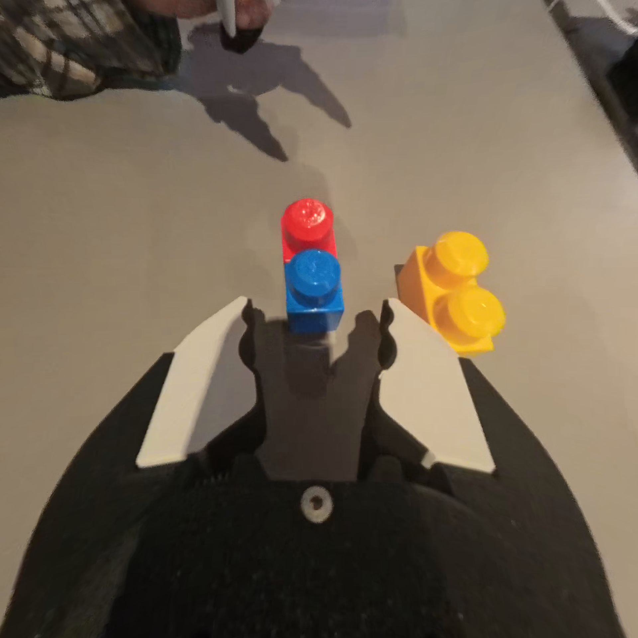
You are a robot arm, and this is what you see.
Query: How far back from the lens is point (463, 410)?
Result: 2.8 inches
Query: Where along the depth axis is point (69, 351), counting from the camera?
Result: 6.6 inches
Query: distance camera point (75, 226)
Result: 7.8 inches
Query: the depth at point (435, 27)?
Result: 11.8 inches
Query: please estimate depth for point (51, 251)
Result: 7.5 inches
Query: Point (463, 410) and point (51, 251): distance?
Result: 10.6 inches
